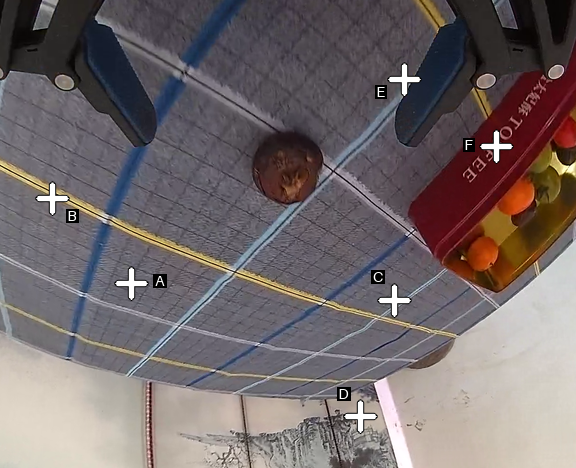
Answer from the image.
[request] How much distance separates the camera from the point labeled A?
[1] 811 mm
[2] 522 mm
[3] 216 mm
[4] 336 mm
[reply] [3] 216 mm
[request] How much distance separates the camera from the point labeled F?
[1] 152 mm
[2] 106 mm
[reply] [1] 152 mm
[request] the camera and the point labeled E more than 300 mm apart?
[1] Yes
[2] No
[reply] [2] No
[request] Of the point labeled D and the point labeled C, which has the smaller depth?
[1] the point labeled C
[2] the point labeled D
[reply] [1] the point labeled C
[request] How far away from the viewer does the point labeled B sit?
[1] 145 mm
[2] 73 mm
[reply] [1] 145 mm
